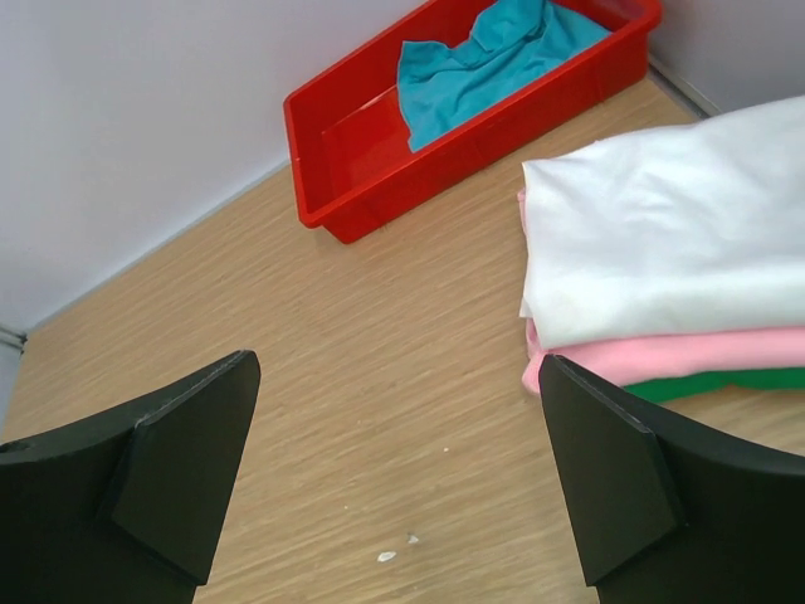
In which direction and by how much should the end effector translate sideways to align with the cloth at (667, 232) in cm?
The side offset from the fingertips to the cloth at (667, 232) works out to 18.1 centimetres right.
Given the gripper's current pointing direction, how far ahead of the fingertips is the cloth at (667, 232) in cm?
Along where the gripper points, the separation between its tips and the cloth at (667, 232) is 16.9 centimetres.
